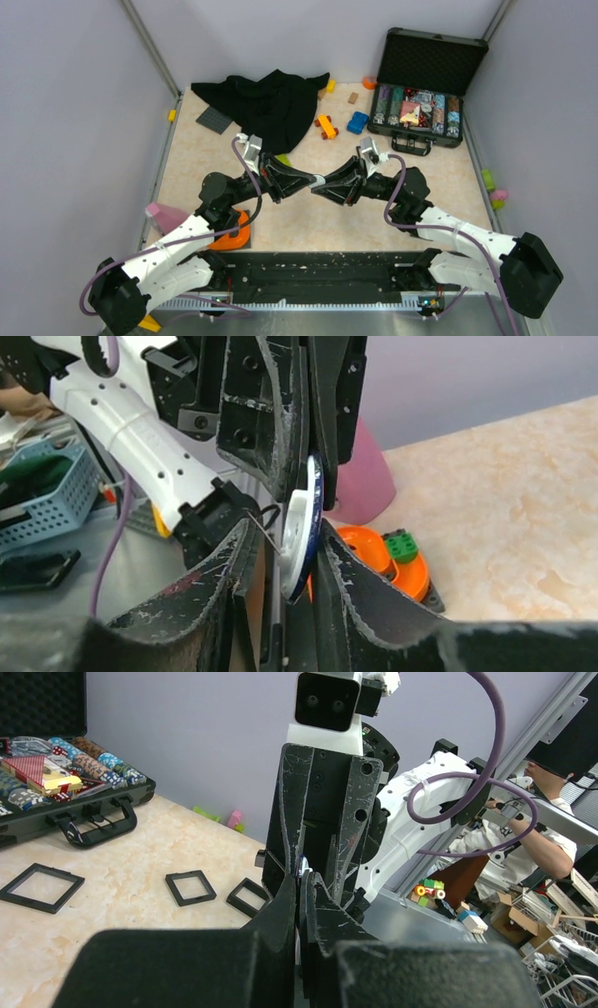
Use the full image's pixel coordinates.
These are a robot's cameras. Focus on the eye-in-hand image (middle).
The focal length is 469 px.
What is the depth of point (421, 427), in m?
0.802
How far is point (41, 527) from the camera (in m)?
0.789
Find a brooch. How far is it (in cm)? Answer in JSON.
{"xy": [301, 520], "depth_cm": 12.3}
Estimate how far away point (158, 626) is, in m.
0.068
